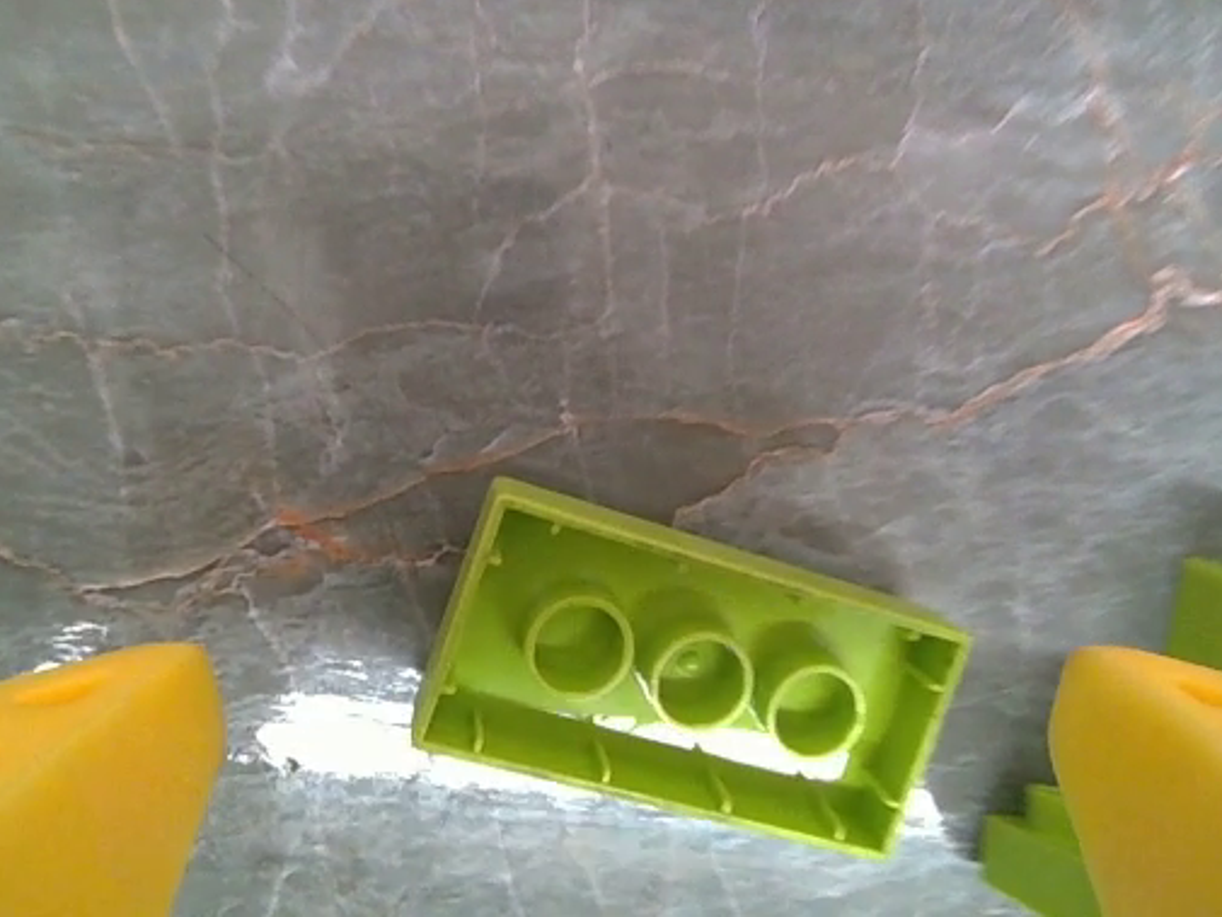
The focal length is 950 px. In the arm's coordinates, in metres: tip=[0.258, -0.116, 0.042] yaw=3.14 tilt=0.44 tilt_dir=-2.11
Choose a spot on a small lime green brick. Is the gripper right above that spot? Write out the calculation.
Small lime green brick: pixel (625, 656)
Going straight down, the gripper lands at: (587, 601)
Gap right in the image ≈ 0.005 m
Gap up in the image ≈ -0.007 m
Image right, in the arm's axes = (cos(yaw), sin(yaw)) = (cos(3.14), sin(3.14)) = (-1.000, 0.002)
Image up, in the arm's axes = (-sin(yaw), cos(yaw)) = (-0.002, -1.000)
Move = gap right × image right + gap up × image up = 0.005 × (-1.000, 0.002) + (-0.007) × (-0.002, -1.000) = (-0.005, 0.007) m
New position = tip + move = (0.258, -0.116) + (-0.005, 0.007) = (0.253, -0.109) m
Distance to move = √((-0.005)² + 0.007²) = 0.009 m
Lined up (within 0.02 m)? 0.009 < 0.02, so yes
